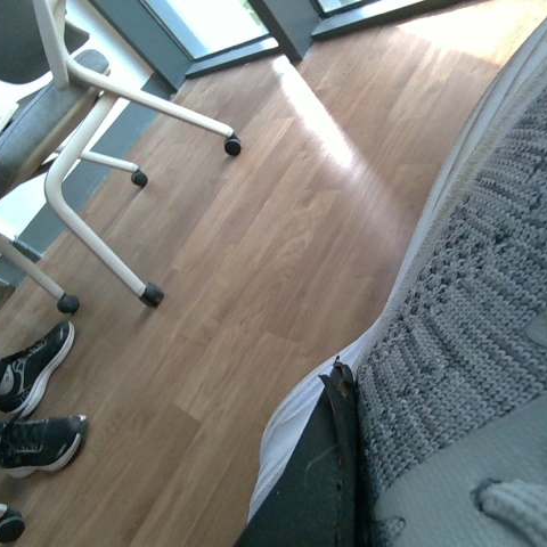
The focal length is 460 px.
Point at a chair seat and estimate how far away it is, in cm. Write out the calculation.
Pixel: (54, 113)
Edge pixels: (3, 132), (37, 167)
Size in the image = √((37 - 3)² + (167 - 132)²) = 49 px
Physical size ≈ 10.1 cm
Depth = focal length · physical size / size in the image = 460 · 10.1 / 49 = 94.8 cm
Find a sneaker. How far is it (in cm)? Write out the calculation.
Pixel: (43, 445)
Edge pixels: (37, 421), (39, 469)
Size in the image = √((39 - 37)² + (469 - 421)²) = 48 px
Physical size ≈ 9.7 cm
Depth = focal length · physical size / size in the image = 460 · 9.7 / 48 = 93.0 cm
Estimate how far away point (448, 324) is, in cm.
7.8
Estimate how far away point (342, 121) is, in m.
1.094
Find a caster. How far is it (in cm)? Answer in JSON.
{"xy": [152, 296], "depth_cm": 107.5}
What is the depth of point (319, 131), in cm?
113.3
